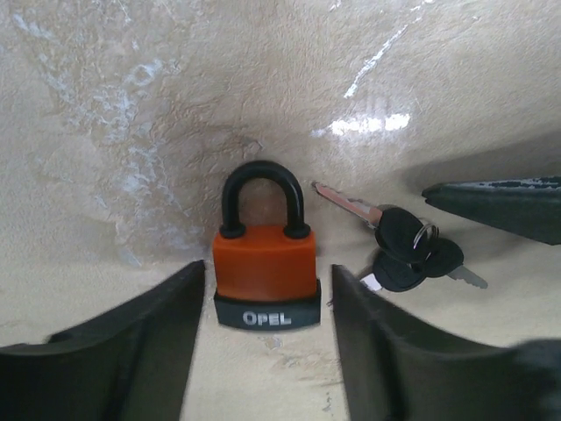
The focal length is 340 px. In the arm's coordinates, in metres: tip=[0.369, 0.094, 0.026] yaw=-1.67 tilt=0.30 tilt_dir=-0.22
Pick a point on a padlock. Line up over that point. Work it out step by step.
Padlock: at (267, 284)
Where the gripper would land: (267, 269)
Gap right in the image: about 0.000 m
Gap up in the image: about 0.003 m
Image right, in the arm's axes = (cos(yaw), sin(yaw)) = (cos(-1.67), sin(-1.67)) = (-0.099, -0.995)
Image up, in the arm's axes = (-sin(yaw), cos(yaw)) = (0.995, -0.099)
Move = gap right * image right + gap up * image up = 0.000 * (-0.099, -0.995) + 0.003 * (0.995, -0.099) = (0.003, 0.000) m
Target = tip + move = (0.369, 0.094) + (0.003, 0.000) = (0.372, 0.094) m
Length of the move = sqrt(0.003^2 + 0.000^2) = 0.003 m
Lined up already (within 0.02 m)? 0.003 < 0.02, so yes
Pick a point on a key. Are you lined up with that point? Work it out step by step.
Key: at (401, 236)
Where the gripper would land: (267, 269)
Gap right in the image: about 0.057 m
Gap up in the image: about 0.017 m
Image right, in the arm's axes = (cos(yaw), sin(yaw)) = (cos(-1.67), sin(-1.67)) = (-0.099, -0.995)
Image up, in the arm's axes = (-sin(yaw), cos(yaw)) = (0.995, -0.099)
Move = gap right * image right + gap up * image up = 0.057 * (-0.099, -0.995) + 0.017 * (0.995, -0.099) = (0.011, -0.058) m
Target = tip + move = (0.369, 0.094) + (0.011, -0.058) = (0.380, 0.036) m
Length of the move = sqrt(0.011^2 + (-0.058)^2) = 0.059 m
Lined up (within 0.02 m)? 0.059 >= 0.02, so no
